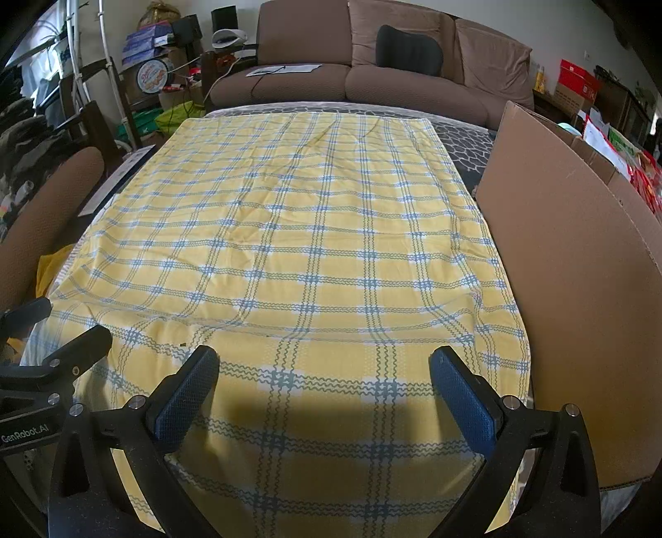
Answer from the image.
How far does point (406,452) lie from the point of view of this shot, in centimeters? Digits only.
Answer: 8.6
Please compare point (499,327) and point (206,385) and say which is nearer to the camera.
Answer: point (206,385)
Of the two, point (289,82) and point (135,159), which one is farther back?
Answer: point (289,82)
Does point (305,126) fall at a range of less than 59 cm from the camera?
Answer: Yes.
Point (305,126) is how far from point (406,452), in centimeters? Digits only.
Answer: 46.7
Camera distance of point (450,391), in centimeters? Digits only.
Answer: 8.5
